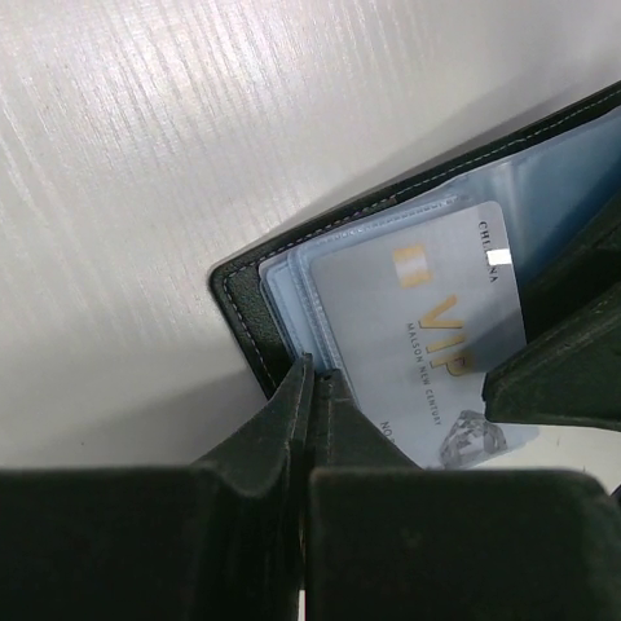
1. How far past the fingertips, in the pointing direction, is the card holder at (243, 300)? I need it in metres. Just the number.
0.010
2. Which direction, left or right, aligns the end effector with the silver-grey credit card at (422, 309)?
right
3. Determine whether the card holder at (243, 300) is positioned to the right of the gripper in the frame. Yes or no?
No.
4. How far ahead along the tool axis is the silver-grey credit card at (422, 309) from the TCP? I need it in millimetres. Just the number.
12
